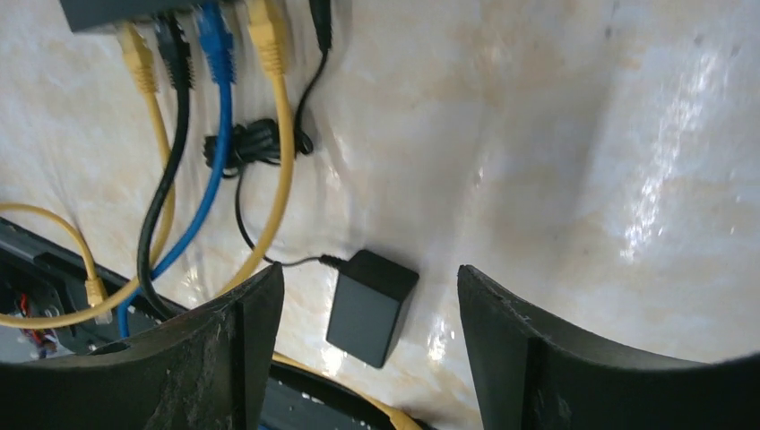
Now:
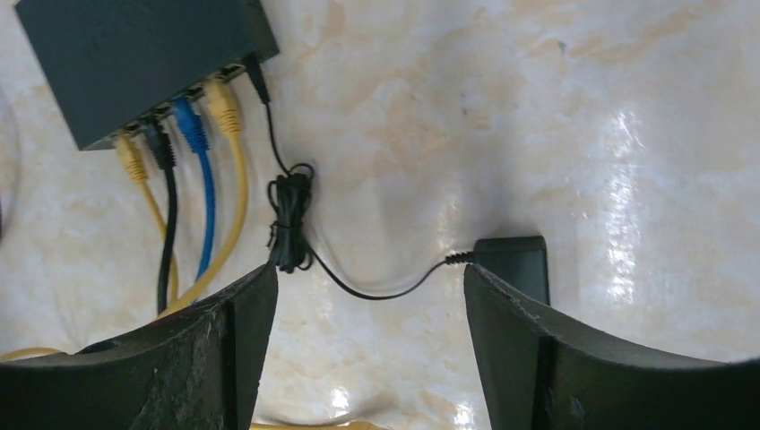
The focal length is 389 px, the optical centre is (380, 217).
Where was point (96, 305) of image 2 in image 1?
[83, 171]
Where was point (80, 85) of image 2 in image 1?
out of view
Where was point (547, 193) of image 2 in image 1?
[678, 184]
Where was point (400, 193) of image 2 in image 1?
[466, 130]
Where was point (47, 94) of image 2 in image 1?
out of view
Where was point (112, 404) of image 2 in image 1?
on the gripper
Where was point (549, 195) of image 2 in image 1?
[680, 188]
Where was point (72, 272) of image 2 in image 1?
[56, 127]
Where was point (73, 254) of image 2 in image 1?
[56, 107]
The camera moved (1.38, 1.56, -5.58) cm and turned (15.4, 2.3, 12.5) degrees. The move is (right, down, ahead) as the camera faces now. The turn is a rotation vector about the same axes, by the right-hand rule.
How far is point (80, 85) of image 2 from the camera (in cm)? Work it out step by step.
In image 1: out of view, so can't triangulate
Depth: about 24.7 cm
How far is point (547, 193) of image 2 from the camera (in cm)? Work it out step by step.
In image 1: (678, 184)
Lens distortion: small
With the camera's turn undone = (678, 184) rotated by (-15.4, -2.3, -12.5) degrees = (649, 228)
Disparity in x = 649 - 547 = 102 px
Pixels from centre = 649 - 380 = 269 px
Depth = (focal length * move right - pixels from centre * move ahead) / disparity = (389 * 1.38 - 269 * (-5.58)) / 102 = (536.82 - (-1501.02)) / 102 = 2037.84 / 102 = 20.0 cm
